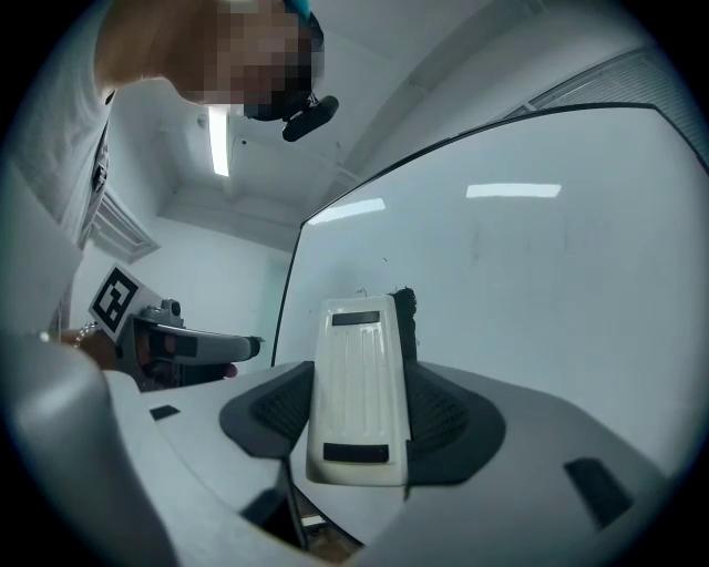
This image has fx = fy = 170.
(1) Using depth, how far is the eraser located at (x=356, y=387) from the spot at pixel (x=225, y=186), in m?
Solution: The real-world distance between the eraser located at (x=356, y=387) and the spot at pixel (x=225, y=186) is approximately 3.50 m.
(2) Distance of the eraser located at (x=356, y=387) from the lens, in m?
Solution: In this image, the depth of the eraser located at (x=356, y=387) is roughly 0.08 m.
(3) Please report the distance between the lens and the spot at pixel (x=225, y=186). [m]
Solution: The depth of the spot at pixel (x=225, y=186) is 2.16 m.
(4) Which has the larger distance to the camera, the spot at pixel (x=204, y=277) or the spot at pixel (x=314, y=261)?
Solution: Out of the spot at pixel (x=204, y=277) and the spot at pixel (x=314, y=261), the one further from the camera is the spot at pixel (x=204, y=277).
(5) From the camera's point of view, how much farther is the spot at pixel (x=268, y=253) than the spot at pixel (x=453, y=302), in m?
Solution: Compared with the spot at pixel (x=453, y=302), the spot at pixel (x=268, y=253) is farther from the lens by 2.30 m.
